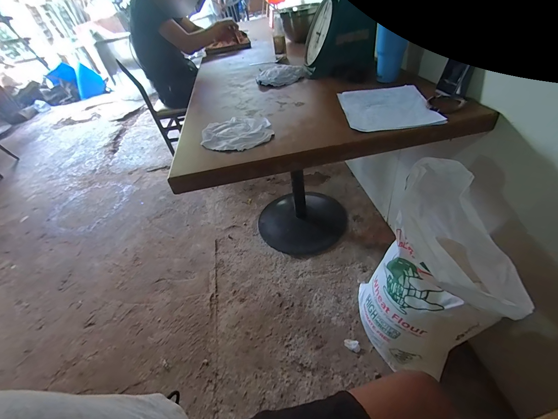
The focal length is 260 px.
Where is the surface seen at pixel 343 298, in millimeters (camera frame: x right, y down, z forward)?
(272, 374, 1105)

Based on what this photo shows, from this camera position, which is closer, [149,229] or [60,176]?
[149,229]

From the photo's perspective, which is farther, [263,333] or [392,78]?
[263,333]

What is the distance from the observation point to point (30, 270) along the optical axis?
145.8 cm

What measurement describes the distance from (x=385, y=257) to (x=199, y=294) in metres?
0.841

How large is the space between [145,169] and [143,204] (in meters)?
0.460

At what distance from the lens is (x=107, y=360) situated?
1.056 meters

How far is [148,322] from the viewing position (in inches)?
45.50

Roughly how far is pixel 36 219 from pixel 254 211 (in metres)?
1.515

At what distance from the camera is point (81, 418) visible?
0.135 meters

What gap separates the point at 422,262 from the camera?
553 millimetres

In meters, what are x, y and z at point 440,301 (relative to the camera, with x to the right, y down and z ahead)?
(0.390, 0.224, 0.639)

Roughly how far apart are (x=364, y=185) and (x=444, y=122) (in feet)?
3.031

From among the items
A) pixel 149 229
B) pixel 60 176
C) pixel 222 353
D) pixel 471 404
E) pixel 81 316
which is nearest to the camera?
pixel 471 404

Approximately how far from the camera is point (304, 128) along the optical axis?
2.268 ft

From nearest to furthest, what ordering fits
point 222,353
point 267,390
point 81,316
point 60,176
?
1. point 267,390
2. point 222,353
3. point 81,316
4. point 60,176

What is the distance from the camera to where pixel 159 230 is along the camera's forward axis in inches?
62.18

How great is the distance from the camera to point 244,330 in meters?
1.069

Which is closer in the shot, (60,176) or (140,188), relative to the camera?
(140,188)

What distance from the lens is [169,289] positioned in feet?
4.143

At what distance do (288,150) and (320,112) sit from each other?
226 millimetres

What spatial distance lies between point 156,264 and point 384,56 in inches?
53.56

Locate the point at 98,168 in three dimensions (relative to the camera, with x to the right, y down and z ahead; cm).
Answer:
(-154.1, -34.6, 224.7)
